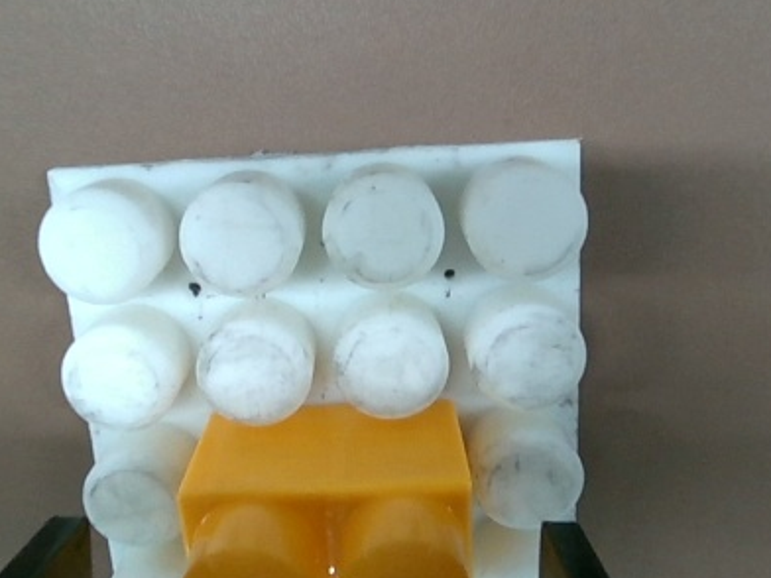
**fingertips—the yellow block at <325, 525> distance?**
Around 5 mm to the yellow block at <325, 525>.

